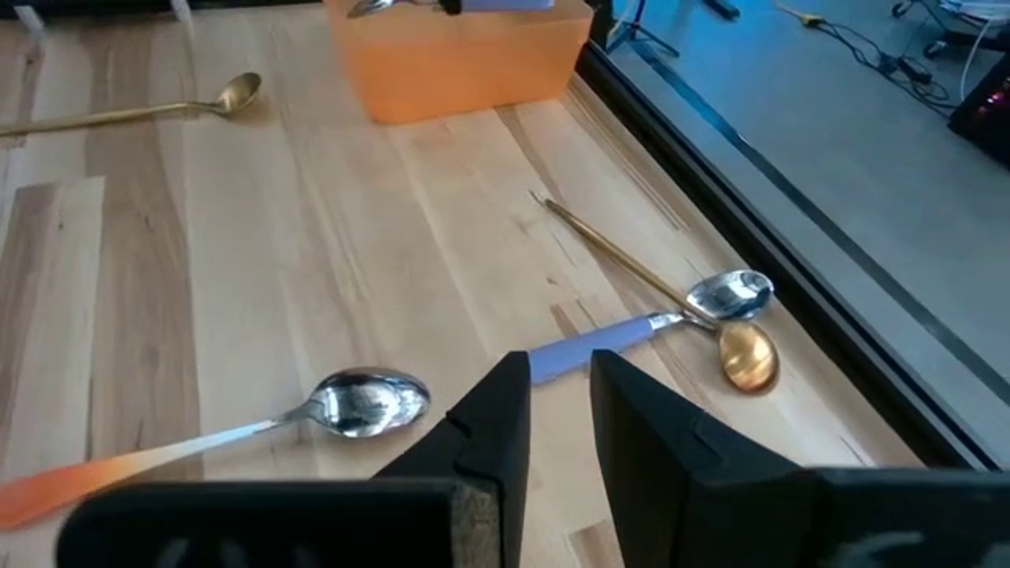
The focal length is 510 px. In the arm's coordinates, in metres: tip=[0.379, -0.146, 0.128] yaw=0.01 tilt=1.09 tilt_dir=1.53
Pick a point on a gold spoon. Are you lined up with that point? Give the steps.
Gold spoon: pixel (240, 92)
Going straight down, the gripper lands at: (504, 549)
Gap right in the picture ≈ -0.197 m
Gap up in the picture ≈ 0.287 m
Picture right, in the arm's axes = (cos(yaw), sin(yaw)) = (cos(0.01), sin(0.01)) = (1.000, 0.010)
Picture up, in the arm's axes = (-sin(yaw), cos(yaw)) = (-0.010, 1.000)
Move = gap right × picture right + gap up × picture up = -0.197 × (1.000, 0.010) + 0.287 × (-0.010, 1.000) = (-0.200, 0.285) m
Goal = tip + move = (0.379, -0.146) + (-0.200, 0.285) = (0.179, 0.139) m
Distance to move = √((-0.200)² + 0.285²) = 0.348 m
Lined up (within 0.02 m)? 0.348 ≥ 0.02, so no
